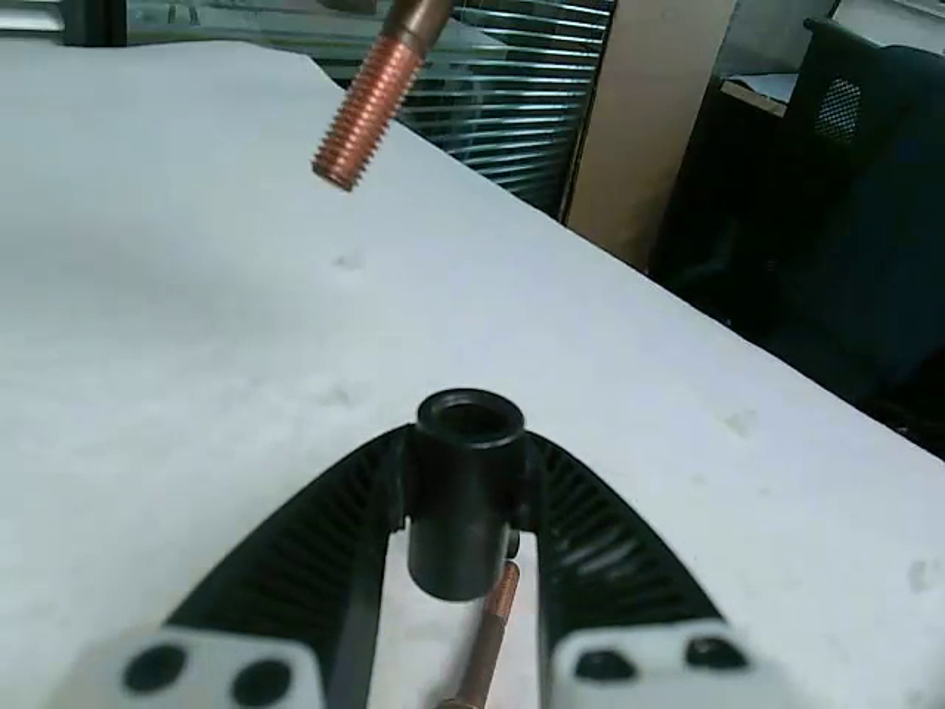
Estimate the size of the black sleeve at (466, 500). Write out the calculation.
Real size ≈ 4.4 cm
Edge pixels: (466, 389), (466, 600)
Apparent size = 600 − 389 = 211 px
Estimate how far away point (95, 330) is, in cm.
32.0
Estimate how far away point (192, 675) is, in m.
0.073
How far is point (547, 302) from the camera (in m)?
0.435
